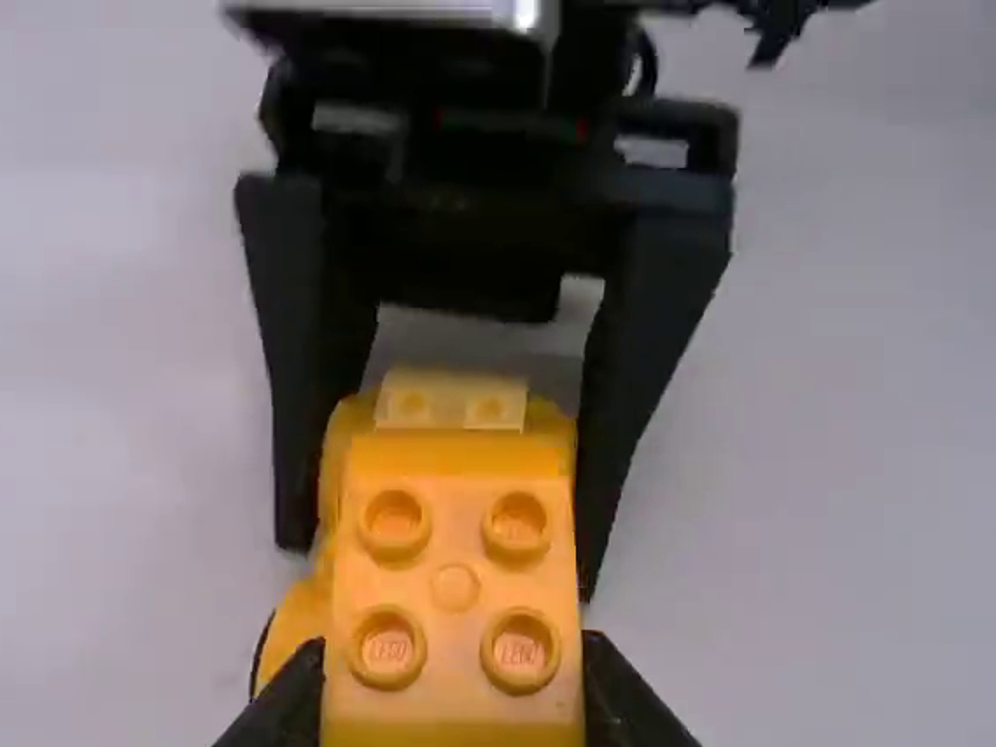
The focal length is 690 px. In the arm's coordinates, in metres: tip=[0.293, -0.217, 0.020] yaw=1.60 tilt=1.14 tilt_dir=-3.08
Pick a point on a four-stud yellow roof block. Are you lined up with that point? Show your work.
Four-stud yellow roof block: at (455, 586)
Spot straight below the gripper: (454, 674)
Error right in the picture ≈ 0.001 m
Error up in the picture ≈ 0.008 m
Picture right, in the arm's axes = (cos(yaw), sin(yaw)) = (cos(1.60), sin(1.60)) = (-0.029, 1.000)
Picture up, in the arm's axes = (-sin(yaw), cos(yaw)) = (-1.000, -0.029)
Move = error right × picture right + error up × picture up = 0.001 × (-0.029, 1.000) + 0.008 × (-1.000, -0.029) = (-0.008, 0.001) m
New position = tip + move = (0.293, -0.217) + (-0.008, 0.001) = (0.285, -0.216) m
Distance to move = √((-0.008)² + 0.001²) = 0.008 m
Lined up (within 0.02 m)? 0.008 < 0.02, so yes
